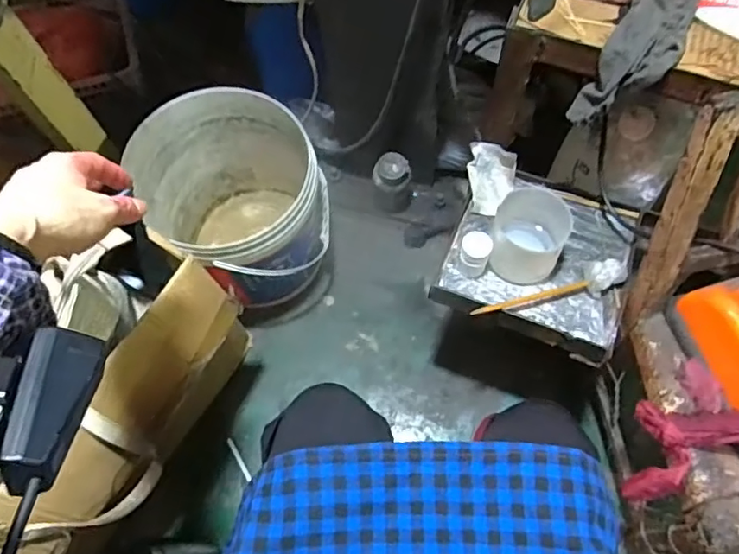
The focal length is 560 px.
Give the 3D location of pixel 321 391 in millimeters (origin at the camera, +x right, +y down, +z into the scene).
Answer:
(-38, 95, 466)

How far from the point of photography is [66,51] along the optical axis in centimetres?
114.2

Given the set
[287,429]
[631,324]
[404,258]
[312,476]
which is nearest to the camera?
[312,476]

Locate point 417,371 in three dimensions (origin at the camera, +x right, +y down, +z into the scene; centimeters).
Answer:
(8.2, 16.0, 94.3)

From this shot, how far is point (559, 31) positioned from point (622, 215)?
0.299 metres

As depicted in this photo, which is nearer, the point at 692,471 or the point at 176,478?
the point at 692,471

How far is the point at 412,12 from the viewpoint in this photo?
704mm

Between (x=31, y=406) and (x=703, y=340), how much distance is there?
24.05 inches

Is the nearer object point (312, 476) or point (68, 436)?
point (68, 436)

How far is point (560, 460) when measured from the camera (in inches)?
15.83

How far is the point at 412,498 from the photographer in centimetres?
40.5

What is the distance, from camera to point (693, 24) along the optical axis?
0.595 metres

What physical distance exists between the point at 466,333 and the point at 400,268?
0.176 m

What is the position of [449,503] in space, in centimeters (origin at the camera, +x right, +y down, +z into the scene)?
(5.9, 16.5, 40.2)

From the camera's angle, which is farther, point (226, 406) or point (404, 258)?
point (404, 258)

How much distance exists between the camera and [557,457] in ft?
1.323

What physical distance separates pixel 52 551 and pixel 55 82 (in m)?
0.584

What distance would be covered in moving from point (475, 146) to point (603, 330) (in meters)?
0.297

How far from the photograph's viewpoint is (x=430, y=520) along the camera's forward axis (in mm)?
400

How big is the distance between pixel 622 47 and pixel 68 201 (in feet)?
1.722

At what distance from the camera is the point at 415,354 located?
956 millimetres

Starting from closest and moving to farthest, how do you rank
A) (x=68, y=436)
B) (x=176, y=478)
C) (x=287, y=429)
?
(x=68, y=436)
(x=287, y=429)
(x=176, y=478)

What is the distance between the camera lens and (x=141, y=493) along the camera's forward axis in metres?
0.656
